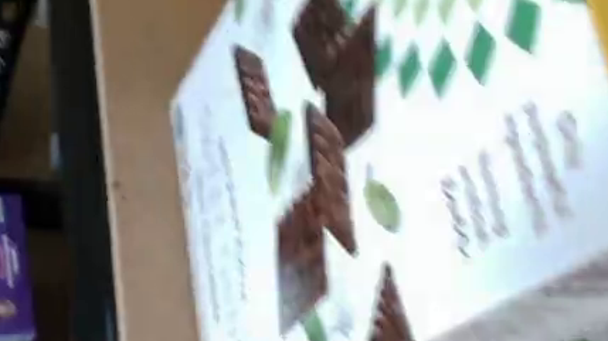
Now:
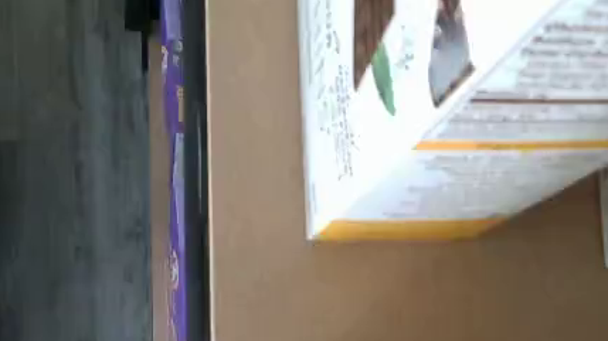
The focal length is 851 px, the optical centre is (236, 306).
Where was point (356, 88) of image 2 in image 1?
[282, 336]
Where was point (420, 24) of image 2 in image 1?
[357, 305]
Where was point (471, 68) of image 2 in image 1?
[410, 340]
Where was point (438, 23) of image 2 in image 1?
[378, 310]
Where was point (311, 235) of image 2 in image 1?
out of view
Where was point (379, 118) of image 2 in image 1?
out of view
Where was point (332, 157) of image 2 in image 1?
out of view
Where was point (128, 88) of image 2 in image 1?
out of view
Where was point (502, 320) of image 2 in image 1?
out of view
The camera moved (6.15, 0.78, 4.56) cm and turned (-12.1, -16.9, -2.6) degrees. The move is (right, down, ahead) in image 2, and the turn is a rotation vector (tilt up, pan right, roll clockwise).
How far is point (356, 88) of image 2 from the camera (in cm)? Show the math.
Same point in image 1: (282, 336)
Lens distortion: small
With the camera's turn undone = (282, 336) rotated by (12.1, 16.9, 2.6) degrees = (552, 158)
Parallax in x = 552 - 356 = 196 px
Pixels from centre = 552 - 236 = 316 px
Depth = (focal length * move right - pixels from centre * move ahead) / parallax = (851 * 6.15 - 316 * 4.56) / 196 = (5233.65 - 1440.96) / 196 = 3792.69 / 196 = 19.4 cm
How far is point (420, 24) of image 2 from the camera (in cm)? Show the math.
Same point in image 1: (357, 305)
Lens distortion: small
With the camera's turn undone = (357, 305) rotated by (12.1, 16.9, 2.6) degrees = (644, 125)
Parallax in x = 644 - 420 = 224 px
Pixels from centre = 644 - 236 = 408 px
Depth = (focal length * move right - pixels from centre * move ahead) / parallax = (851 * 6.15 - 408 * 4.56) / 224 = (5233.65 - 1860.48) / 224 = 3373.17 / 224 = 15.1 cm
